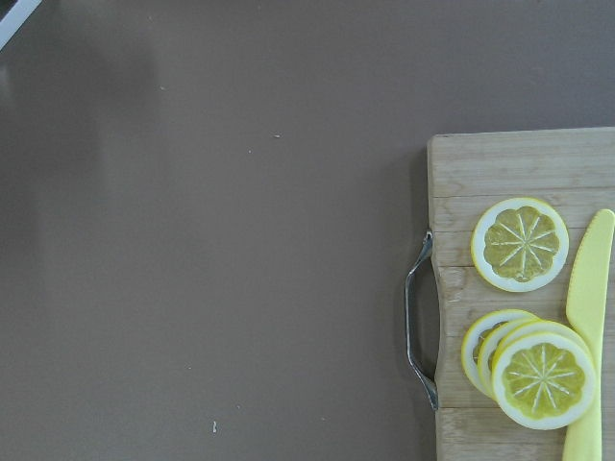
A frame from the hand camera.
Along the camera's viewing axis, the spot at pixel (282,414) is 0.315 metres out.
Judging by eye, the spot at pixel (393,348) is 0.309 metres from the camera.
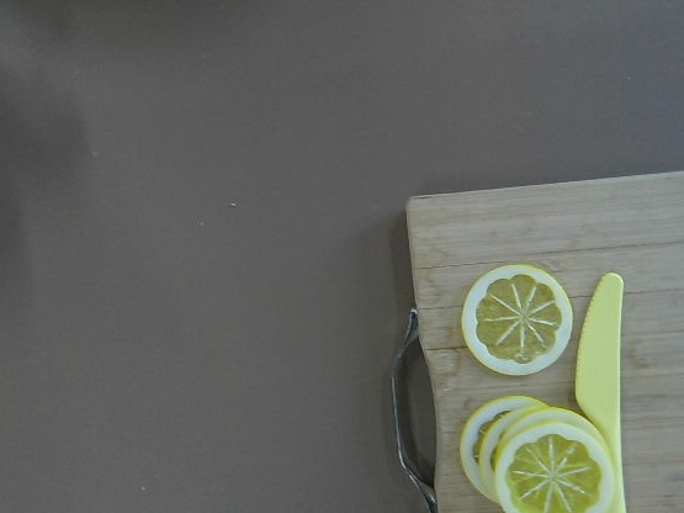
Along the camera's viewing axis, the spot at pixel (282,411) is 0.336 metres out.
Judging by eye, the spot at pixel (648,226) is 0.317 metres from the camera.
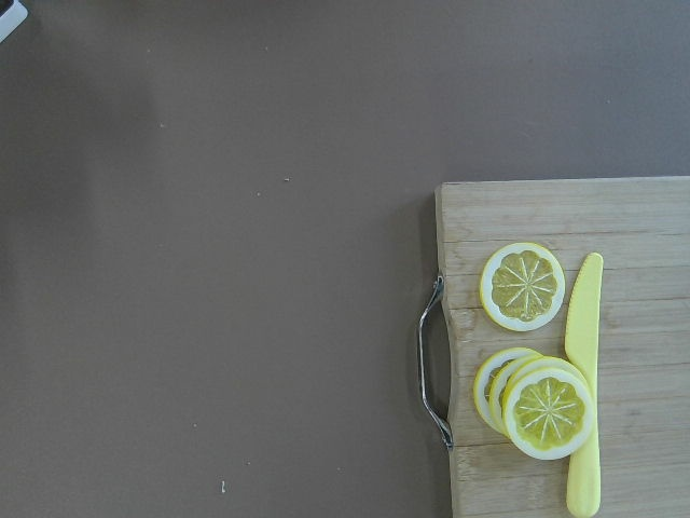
Along the camera's viewing axis, the spot at pixel (66,85) is 0.344 metres out.
Judging by eye, the spot at pixel (421,263) is 0.355 metres from the camera.
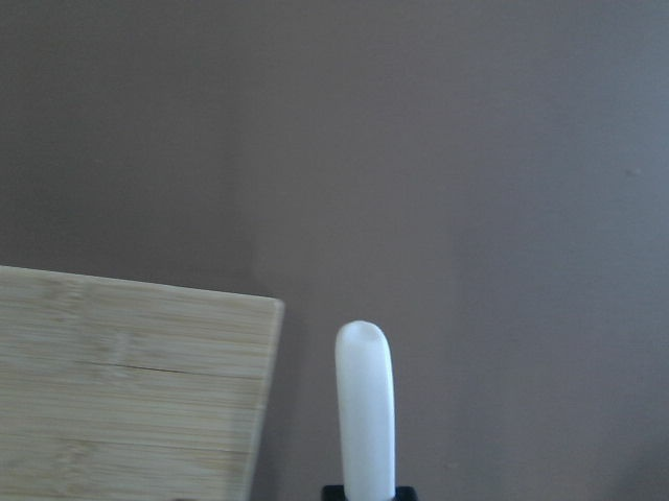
Along the camera's viewing axis, the spot at pixel (108,138) is 0.219 metres out.
Judging by eye, the spot at pixel (448,271) is 0.239 metres from the camera.
